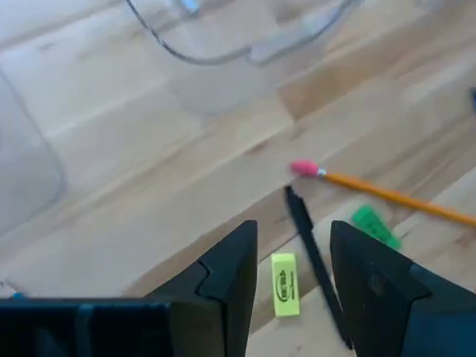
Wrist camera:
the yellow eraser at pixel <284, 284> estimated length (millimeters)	52
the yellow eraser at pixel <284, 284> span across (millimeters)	21
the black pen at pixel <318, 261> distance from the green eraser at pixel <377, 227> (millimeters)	64
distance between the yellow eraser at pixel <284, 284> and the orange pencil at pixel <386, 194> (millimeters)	127
